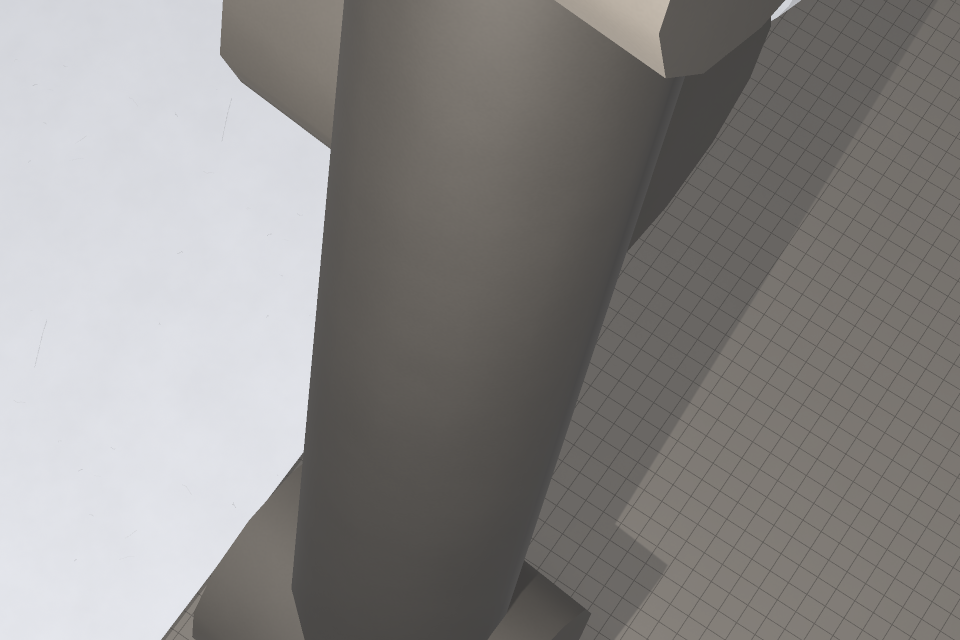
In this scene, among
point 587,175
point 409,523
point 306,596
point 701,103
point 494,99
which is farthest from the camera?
point 306,596

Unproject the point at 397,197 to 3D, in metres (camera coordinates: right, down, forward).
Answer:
(-0.017, -0.025, 0.409)

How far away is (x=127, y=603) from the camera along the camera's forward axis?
1.75 metres

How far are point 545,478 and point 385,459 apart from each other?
0.193 feet

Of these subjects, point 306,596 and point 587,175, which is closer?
point 587,175

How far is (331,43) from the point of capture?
1.513ft

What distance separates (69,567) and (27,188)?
0.37m

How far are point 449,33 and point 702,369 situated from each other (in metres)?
0.54

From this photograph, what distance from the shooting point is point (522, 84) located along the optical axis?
1.194 feet

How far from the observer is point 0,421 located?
1.82 m

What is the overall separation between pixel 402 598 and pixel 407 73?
0.23m

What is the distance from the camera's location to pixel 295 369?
1.84 meters

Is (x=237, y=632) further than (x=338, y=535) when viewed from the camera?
Yes

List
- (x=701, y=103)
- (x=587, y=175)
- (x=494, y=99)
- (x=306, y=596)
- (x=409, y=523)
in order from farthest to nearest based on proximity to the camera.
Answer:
(x=306, y=596) → (x=409, y=523) → (x=701, y=103) → (x=587, y=175) → (x=494, y=99)

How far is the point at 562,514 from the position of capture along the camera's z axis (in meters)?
0.86

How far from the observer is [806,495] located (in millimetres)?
861

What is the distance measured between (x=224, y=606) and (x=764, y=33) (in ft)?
0.90

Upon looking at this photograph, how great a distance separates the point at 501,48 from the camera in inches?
14.04

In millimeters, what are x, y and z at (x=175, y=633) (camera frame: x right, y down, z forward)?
(-125, 129, 835)

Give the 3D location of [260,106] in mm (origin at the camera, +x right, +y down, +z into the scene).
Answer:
(-210, -204, 1943)

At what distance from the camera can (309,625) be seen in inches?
24.70

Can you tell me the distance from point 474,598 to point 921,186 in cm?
41.5
